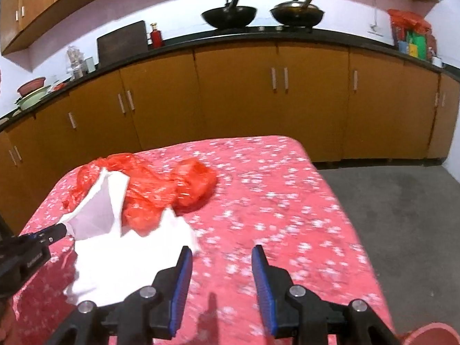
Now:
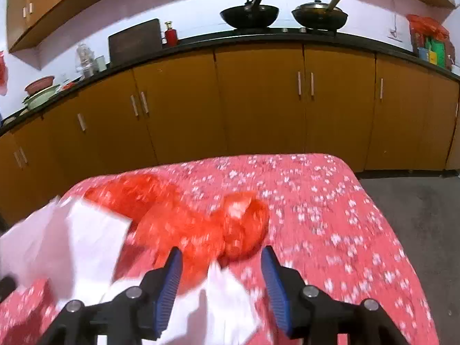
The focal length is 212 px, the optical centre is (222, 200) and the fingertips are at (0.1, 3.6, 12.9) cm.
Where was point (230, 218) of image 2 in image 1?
[179, 176]
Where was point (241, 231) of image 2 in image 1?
[188, 185]
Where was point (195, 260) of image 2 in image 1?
[154, 205]
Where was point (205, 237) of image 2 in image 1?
[161, 190]
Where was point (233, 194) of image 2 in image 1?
[184, 160]
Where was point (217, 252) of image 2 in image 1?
[170, 200]
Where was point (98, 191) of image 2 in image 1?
[88, 167]
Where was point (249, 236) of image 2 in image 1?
[196, 189]
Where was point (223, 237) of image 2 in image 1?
[175, 190]
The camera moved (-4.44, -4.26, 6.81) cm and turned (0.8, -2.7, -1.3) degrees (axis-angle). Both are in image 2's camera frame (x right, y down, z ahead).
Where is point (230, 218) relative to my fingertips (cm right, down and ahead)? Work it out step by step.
Match in image 1: (179, 176)
Lens distortion: small
With the camera's turn undone = (179, 176) rotated by (-0.8, 2.7, 1.3) degrees = (190, 178)
Shift in x = 190 - 230 = -40 px
Pixels from centre = 190 - 222 = -32 px
Depth = (focal length * move right - pixels from centre * move ahead) / shift = (212 * (-4.44) - (-32) * 6.81) / (-40) = (-941.28 - (-217.92)) / (-40) = -723.36 / (-40) = 18.1 cm
Right of the camera = (x - centre x) * depth / focal length = (230 - 222) * 18.1 / 212 = 0.7 cm
Down from the camera = (y - centre y) * depth / focal length = (218 - 200) * 18.1 / 212 = 1.5 cm
Offset = (right, down, depth) - fingertips = (0.7, 1.5, 18.1) - (0.1, 3.6, 12.9) = (0.6, -2.1, 5.2) cm
If I closed now, would that point be between the fingertips? no
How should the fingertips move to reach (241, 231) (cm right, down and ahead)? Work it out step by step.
Match in image 1: (188, 185)
Lens distortion: small
With the camera's turn undone = (188, 185) rotated by (-0.8, 2.7, 1.3) degrees = (199, 187)
Shift in y = 187 - 231 = -44 px
Pixels from centre = 187 - 200 = -13 px
Depth = (focal length * move down - pixels from centre * move ahead) / shift = (212 * (-4.26) - (-13) * 6.81) / (-44) = (-903.12 - (-88.53)) / (-44) = -814.59 / (-44) = 18.5 cm
Right of the camera = (x - centre x) * depth / focal length = (241 - 222) * 18.5 / 212 = 1.7 cm
Down from the camera = (y - centre y) * depth / focal length = (231 - 200) * 18.5 / 212 = 2.7 cm
Offset = (right, down, depth) - fingertips = (1.7, 2.7, 18.5) - (0.1, 3.6, 12.9) = (1.6, -0.9, 5.6) cm
If I closed now, would that point be between the fingertips? no
